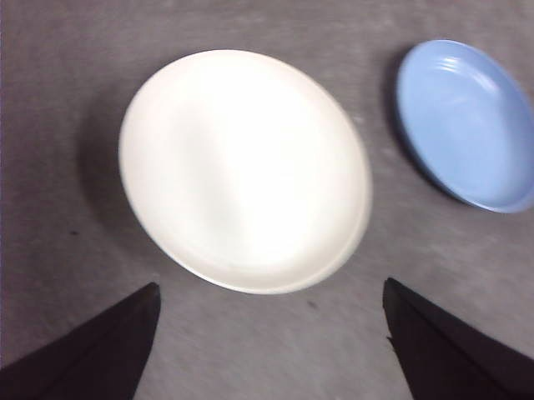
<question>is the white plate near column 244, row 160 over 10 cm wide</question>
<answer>Yes</answer>
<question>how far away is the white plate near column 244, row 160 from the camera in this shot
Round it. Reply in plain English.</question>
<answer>Estimated at 32 cm.</answer>
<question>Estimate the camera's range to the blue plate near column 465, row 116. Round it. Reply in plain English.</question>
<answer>The blue plate near column 465, row 116 sits about 43 cm away.</answer>
